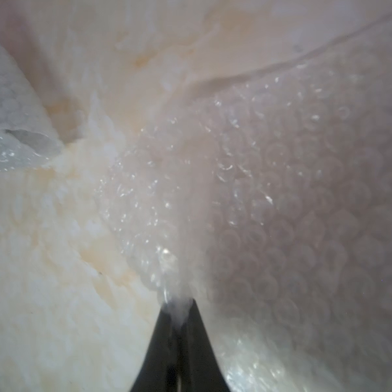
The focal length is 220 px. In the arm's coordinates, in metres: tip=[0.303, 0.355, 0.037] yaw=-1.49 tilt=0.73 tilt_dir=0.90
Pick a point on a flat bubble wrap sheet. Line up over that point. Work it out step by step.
Flat bubble wrap sheet: pixel (315, 203)
Spot straight below the gripper: (205, 295)
Error right in the picture ≈ 0.049 m
Error up in the picture ≈ 0.045 m
Picture right, in the arm's axes = (cos(yaw), sin(yaw)) = (cos(-1.49), sin(-1.49)) = (0.081, -0.997)
Picture up, in the arm's axes = (-sin(yaw), cos(yaw)) = (0.997, 0.081)
Move = error right × picture right + error up × picture up = 0.049 × (0.081, -0.997) + 0.045 × (0.997, 0.081) = (0.049, -0.045) m
Target = tip + move = (0.303, 0.355) + (0.049, -0.045) = (0.352, 0.310) m
Length of the move = √(0.049² + (-0.045)²) = 0.067 m
Lined up before moving (within 0.02 m)? 0.067 ≥ 0.02, so no
